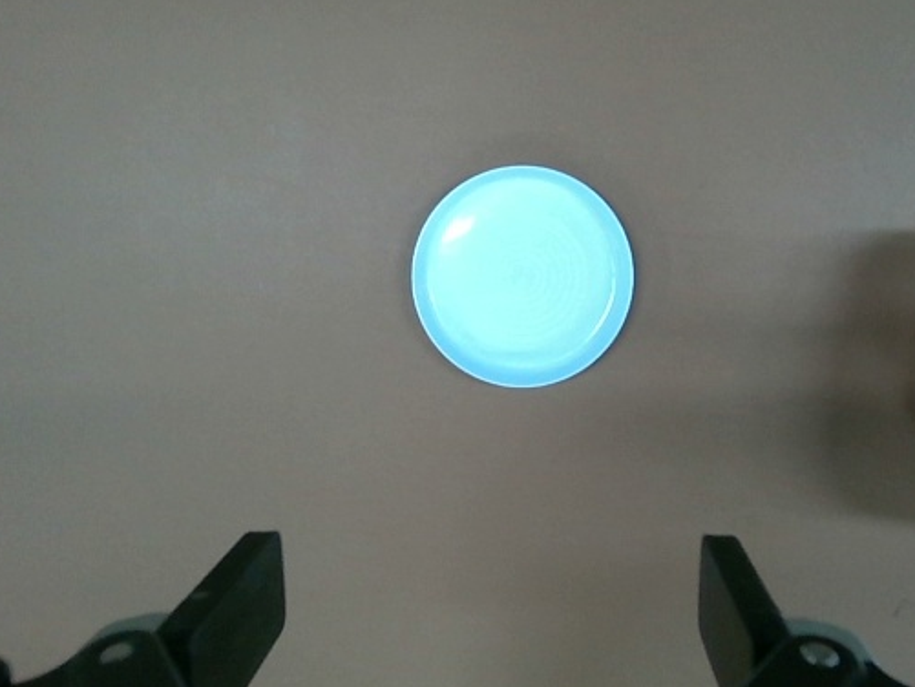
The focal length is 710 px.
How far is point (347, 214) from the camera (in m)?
0.60
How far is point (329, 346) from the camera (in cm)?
61.4
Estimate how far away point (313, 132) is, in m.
0.60
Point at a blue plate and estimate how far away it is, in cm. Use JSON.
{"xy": [523, 271], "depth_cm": 60.6}
